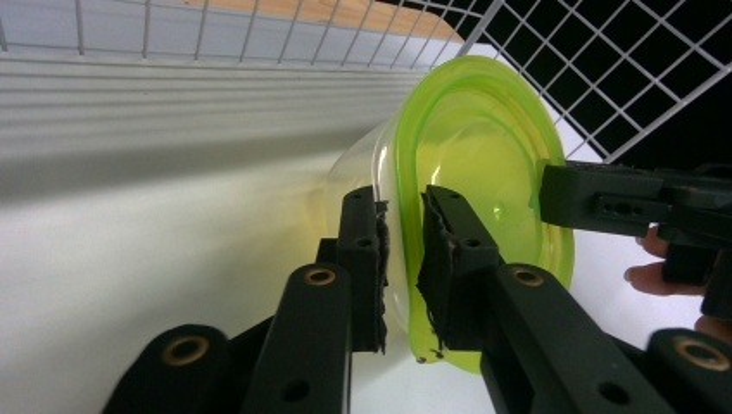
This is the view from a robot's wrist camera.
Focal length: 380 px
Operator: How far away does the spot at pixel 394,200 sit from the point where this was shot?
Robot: 10.4 centimeters.
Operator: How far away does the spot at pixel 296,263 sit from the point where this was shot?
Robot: 15.9 centimeters.
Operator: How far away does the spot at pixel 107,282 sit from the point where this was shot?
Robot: 12.2 centimeters.
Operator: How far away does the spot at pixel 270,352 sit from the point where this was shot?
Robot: 5.3 centimeters.
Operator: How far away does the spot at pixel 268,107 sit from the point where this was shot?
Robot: 20.6 centimeters.
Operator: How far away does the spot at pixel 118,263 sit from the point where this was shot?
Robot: 12.6 centimeters.
